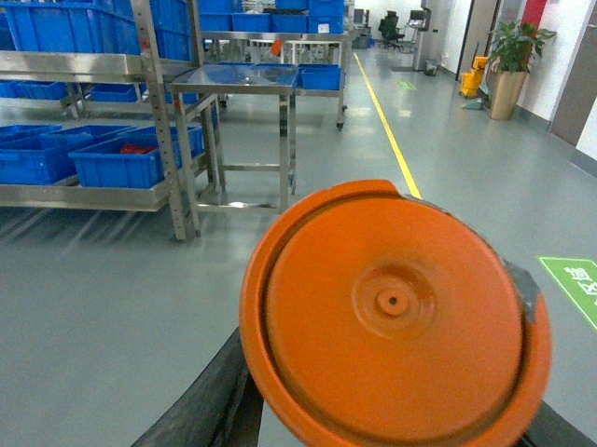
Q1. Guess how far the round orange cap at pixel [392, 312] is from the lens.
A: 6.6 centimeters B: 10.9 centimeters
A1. A

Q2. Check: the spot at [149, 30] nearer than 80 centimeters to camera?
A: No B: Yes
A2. A

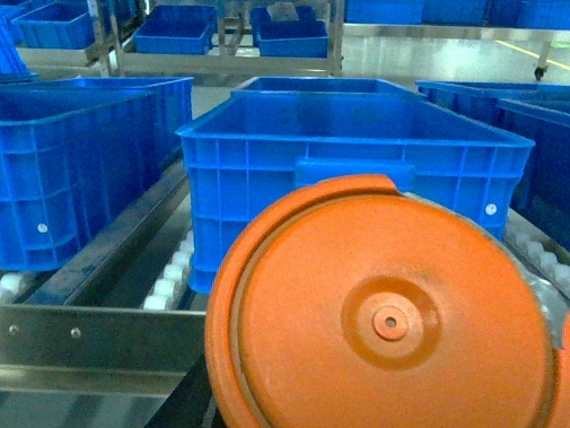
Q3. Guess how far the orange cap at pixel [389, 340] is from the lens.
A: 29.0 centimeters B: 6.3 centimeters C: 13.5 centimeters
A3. B

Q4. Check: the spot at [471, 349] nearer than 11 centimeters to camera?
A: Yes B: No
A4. A

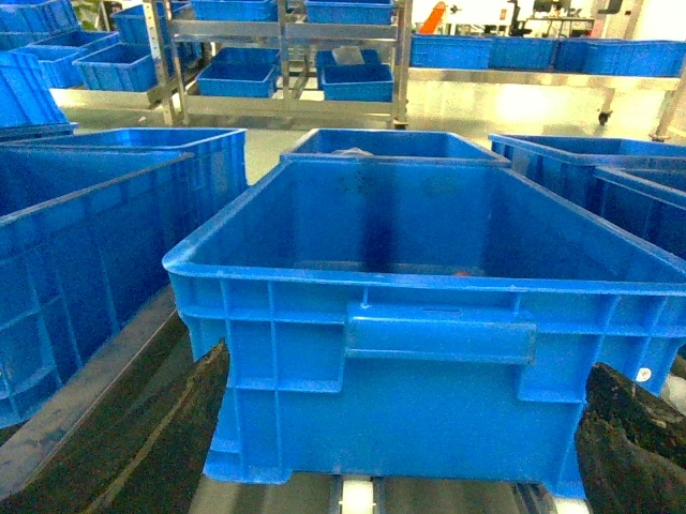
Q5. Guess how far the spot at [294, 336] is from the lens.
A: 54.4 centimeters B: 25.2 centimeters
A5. B

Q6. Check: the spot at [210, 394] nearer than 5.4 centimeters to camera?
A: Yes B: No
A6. B

